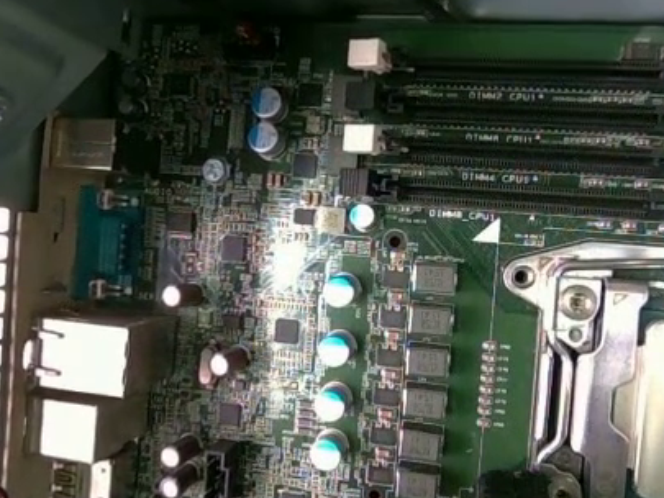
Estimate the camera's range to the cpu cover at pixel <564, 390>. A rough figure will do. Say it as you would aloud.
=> Sixteen centimetres
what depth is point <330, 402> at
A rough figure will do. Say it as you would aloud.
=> Sixteen centimetres
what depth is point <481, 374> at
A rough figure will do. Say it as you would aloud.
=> Sixteen centimetres
